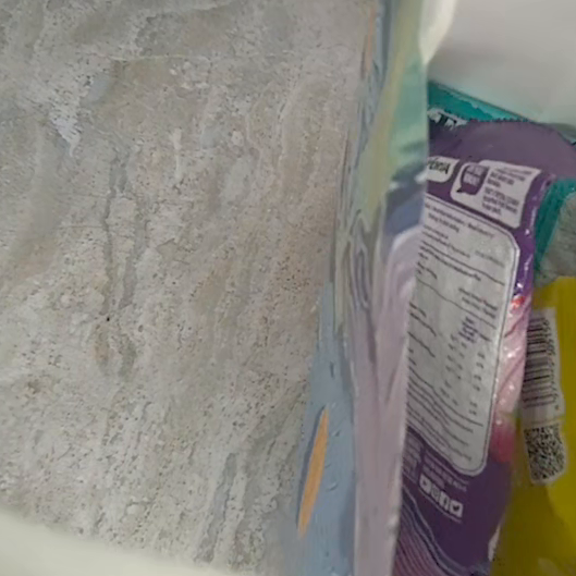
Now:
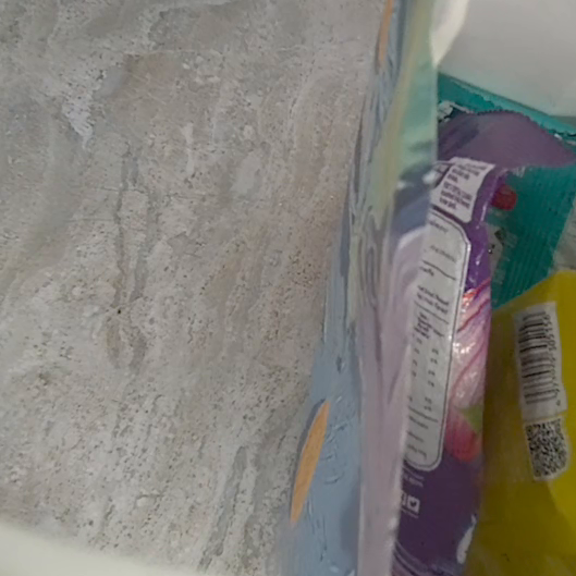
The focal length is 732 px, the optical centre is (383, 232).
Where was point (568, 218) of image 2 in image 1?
[556, 225]
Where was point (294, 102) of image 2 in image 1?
[282, 108]
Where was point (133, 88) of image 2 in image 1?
[120, 94]
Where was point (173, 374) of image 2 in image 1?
[163, 381]
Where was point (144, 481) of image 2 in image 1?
[134, 489]
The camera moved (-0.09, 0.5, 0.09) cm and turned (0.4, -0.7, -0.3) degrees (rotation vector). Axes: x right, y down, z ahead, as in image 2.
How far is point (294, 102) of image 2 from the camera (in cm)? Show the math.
In image 1: (282, 108)
Lens distortion: small, but non-square pixels can throw off triangulation
Depth ≈ 36.7 cm
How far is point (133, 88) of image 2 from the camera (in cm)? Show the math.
In image 1: (120, 94)
Lens distortion: small, but non-square pixels can throw off triangulation
Depth ≈ 36.3 cm
